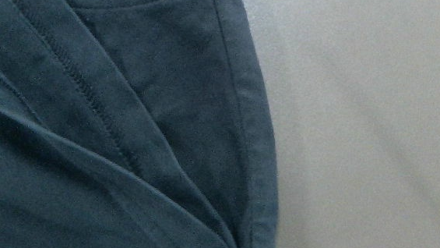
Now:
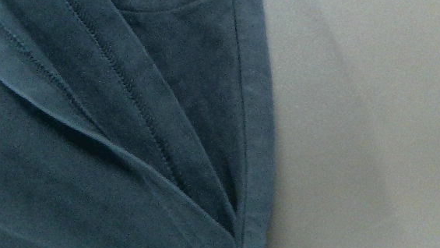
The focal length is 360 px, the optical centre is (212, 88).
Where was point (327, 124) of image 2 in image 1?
[371, 218]
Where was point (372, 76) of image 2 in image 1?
[424, 160]
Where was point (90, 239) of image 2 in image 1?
out of view
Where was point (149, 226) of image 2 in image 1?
out of view
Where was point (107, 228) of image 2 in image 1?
out of view
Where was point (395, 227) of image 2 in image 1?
out of view
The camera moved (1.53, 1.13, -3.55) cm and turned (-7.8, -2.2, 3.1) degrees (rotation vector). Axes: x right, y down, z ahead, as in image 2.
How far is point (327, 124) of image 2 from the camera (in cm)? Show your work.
In image 1: (371, 218)
Lens distortion: small
Without the rotation = (371, 218) rotated by (7.8, 2.2, -3.1) degrees = (387, 158)
Parallax in x = 387 − 327 = 60 px
Pixels from centre = 387 − 212 = 175 px
Depth = (focal length × move right − pixels from centre × move ahead) / parallax = (360 × 1.53 − 175 × (-3.55)) / 60 = (550.8 − (-621.25)) / 60 = 1172.05 / 60 = 19.5 cm
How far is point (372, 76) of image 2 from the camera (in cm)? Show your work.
In image 1: (424, 160)
Lens distortion: small
Without the rotation = (424, 160) rotated by (7.8, 2.2, -3.1) degrees = (442, 99)
Parallax in x = 442 − 372 = 70 px
Pixels from centre = 442 − 212 = 230 px
Depth = (focal length × move right − pixels from centre × move ahead) / parallax = (360 × 1.53 − 230 × (-3.55)) / 70 = (550.8 − (-816.5)) / 70 = 1367.3 / 70 = 19.5 cm
